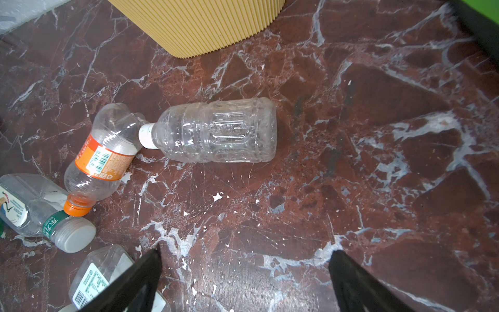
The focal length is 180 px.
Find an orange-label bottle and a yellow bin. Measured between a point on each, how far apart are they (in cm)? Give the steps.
Orange-label bottle: pixel (101, 163), depth ≈ 22.1 cm
Yellow bin: pixel (193, 27), depth ≈ 20.8 cm
Difference in the image plane ≈ 19.2 cm
Depth difference = 22.1 - 20.8 = 1.3 cm
Total distance = √(difference in the image plane² + depth difference²) = √(19.2² + 1.3²) = 19.2 cm
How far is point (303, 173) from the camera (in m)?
0.194
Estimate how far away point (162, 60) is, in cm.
27.9
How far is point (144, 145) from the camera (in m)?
0.217
